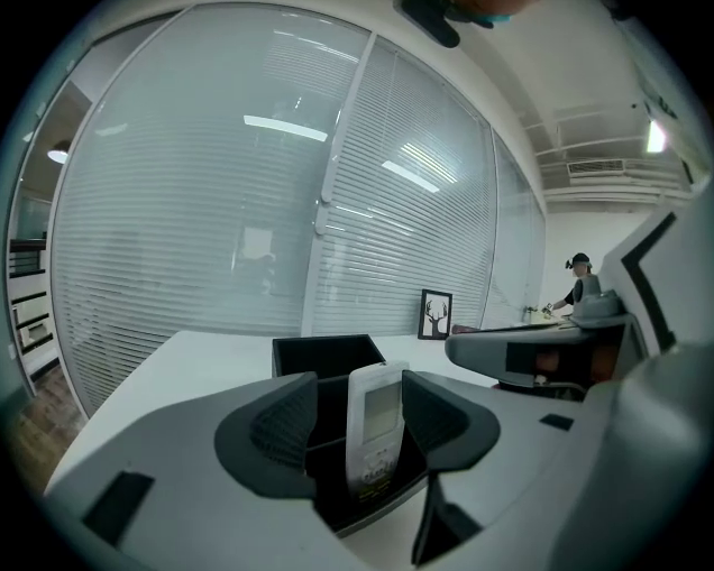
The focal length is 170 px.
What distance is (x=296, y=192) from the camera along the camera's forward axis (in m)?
0.447

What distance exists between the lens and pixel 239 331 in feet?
1.417

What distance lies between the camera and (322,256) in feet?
1.673

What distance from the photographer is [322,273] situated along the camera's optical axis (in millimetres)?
517

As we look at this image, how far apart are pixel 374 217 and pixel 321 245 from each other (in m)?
0.218

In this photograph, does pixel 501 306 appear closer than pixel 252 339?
No

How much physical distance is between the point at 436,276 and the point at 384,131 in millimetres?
650

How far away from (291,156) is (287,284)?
0.387 meters

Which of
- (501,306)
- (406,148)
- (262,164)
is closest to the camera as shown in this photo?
(262,164)

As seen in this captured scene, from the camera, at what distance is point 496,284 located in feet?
3.296

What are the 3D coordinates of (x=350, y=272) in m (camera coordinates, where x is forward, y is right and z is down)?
(0.556, -0.020, -0.044)

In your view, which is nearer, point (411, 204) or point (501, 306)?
point (411, 204)

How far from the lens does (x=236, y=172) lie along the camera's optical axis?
36.5cm

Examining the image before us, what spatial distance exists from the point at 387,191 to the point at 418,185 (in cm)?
16.5

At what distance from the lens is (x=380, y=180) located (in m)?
0.553

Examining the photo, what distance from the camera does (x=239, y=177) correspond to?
14.65 inches

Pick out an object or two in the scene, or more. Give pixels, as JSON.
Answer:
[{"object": "person", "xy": [580, 267]}]

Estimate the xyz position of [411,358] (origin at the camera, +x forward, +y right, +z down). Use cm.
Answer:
(48.9, 16.9, 22.7)
